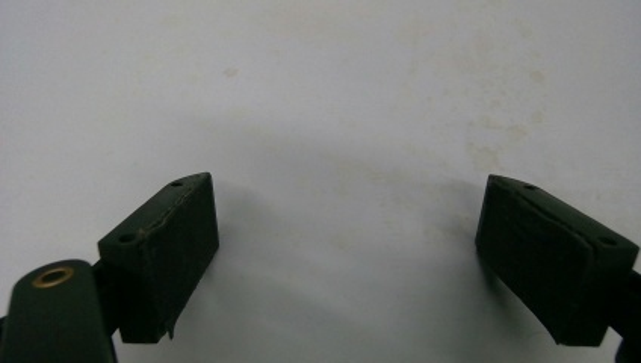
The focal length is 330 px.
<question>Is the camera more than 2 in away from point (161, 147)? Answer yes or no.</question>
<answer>yes</answer>
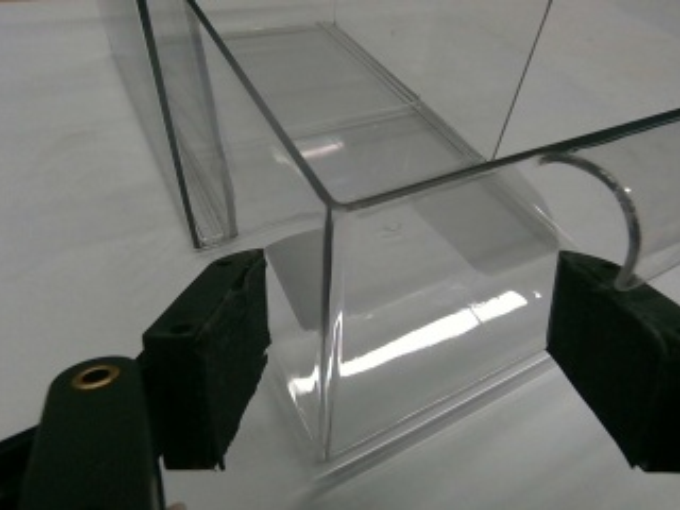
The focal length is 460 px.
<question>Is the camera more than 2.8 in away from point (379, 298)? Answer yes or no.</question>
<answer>yes</answer>
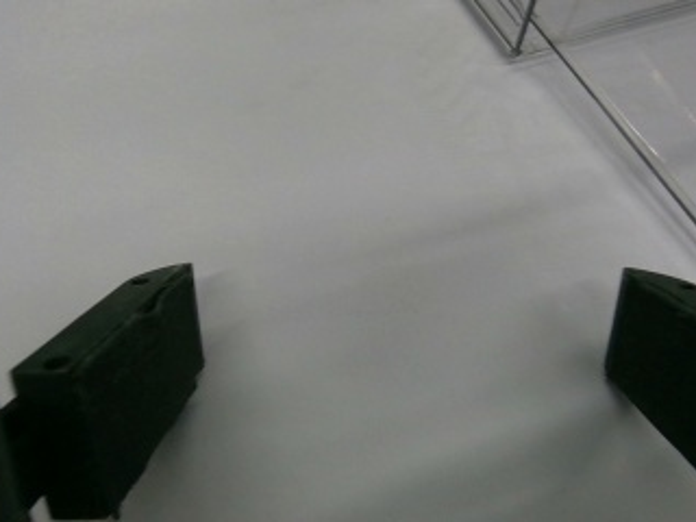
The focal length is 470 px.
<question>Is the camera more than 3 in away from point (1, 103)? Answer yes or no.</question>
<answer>yes</answer>
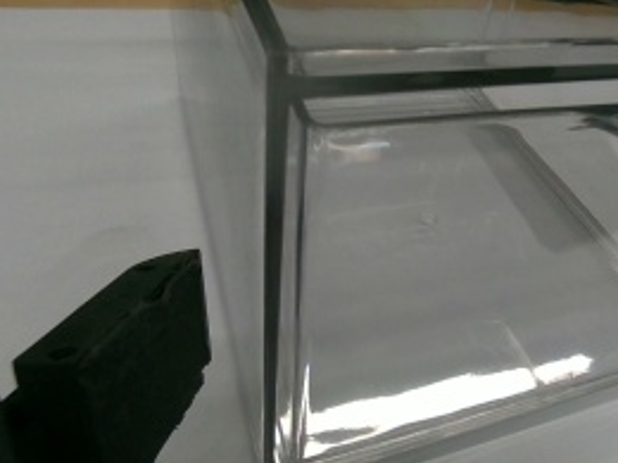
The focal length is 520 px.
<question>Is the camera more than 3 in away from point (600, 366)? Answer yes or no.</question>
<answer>yes</answer>
